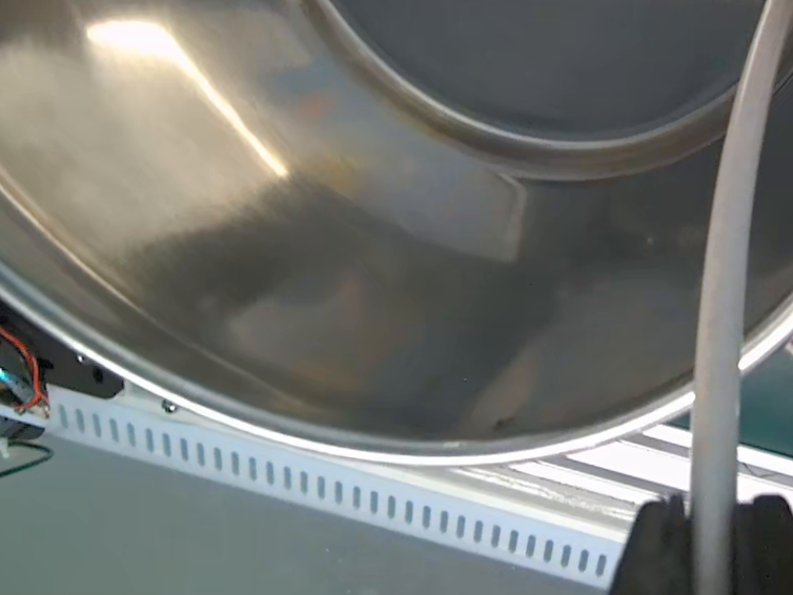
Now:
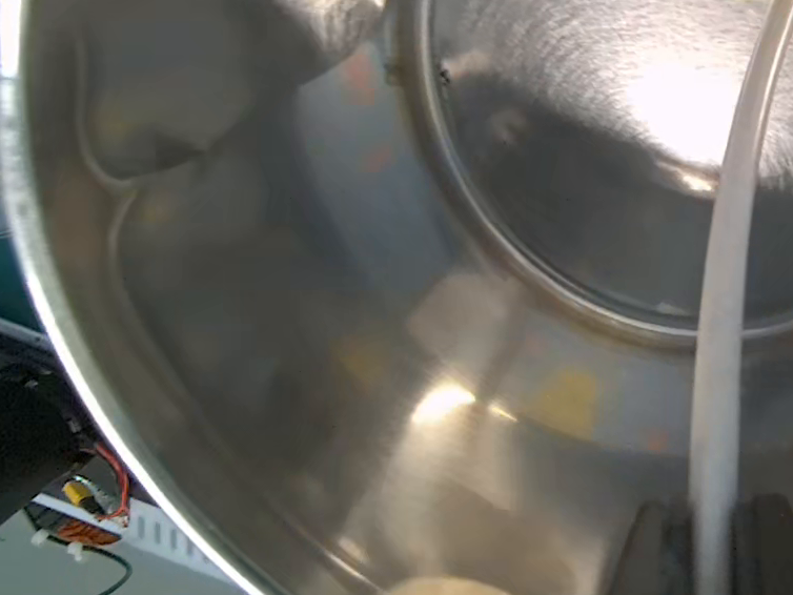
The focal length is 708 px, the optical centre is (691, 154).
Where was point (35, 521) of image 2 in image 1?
out of view
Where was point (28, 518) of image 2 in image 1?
out of view
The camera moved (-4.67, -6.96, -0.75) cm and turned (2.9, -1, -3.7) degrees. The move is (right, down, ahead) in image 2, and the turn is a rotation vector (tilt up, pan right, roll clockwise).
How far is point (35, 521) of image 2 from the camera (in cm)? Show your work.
Match in image 1: out of view, so can't triangulate
Estimated depth ≈ 44.9 cm
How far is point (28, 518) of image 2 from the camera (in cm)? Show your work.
Match in image 1: out of view, so can't triangulate
Estimated depth ≈ 44.7 cm
